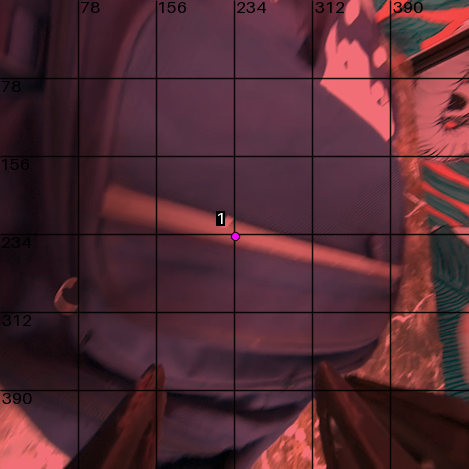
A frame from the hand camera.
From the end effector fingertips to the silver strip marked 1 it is 6.3 centimetres.
